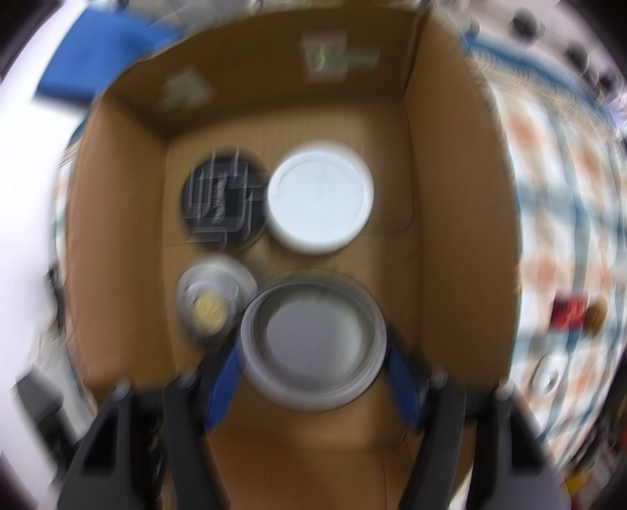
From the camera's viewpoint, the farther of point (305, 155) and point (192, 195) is point (192, 195).
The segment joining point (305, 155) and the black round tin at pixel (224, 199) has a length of 6.8 cm.
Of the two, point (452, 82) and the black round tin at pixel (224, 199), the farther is the black round tin at pixel (224, 199).
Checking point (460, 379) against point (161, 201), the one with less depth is point (460, 379).
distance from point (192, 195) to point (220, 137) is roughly 7.6 cm
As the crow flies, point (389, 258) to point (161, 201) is 22.9 cm.
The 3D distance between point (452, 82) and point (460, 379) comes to 15.7 cm.
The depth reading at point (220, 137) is 19.7 cm.
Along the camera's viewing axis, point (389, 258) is 18.0 cm out.
